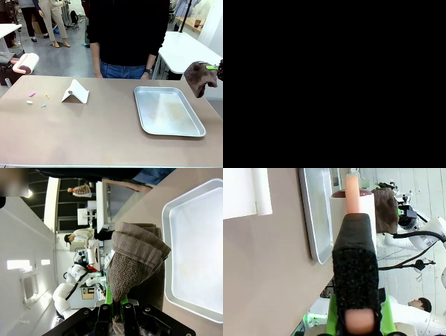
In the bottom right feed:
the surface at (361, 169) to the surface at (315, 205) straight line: 283.5 cm
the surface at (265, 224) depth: 59.2 cm
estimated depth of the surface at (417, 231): 109.8 cm
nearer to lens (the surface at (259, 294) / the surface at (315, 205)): The surface at (259, 294)
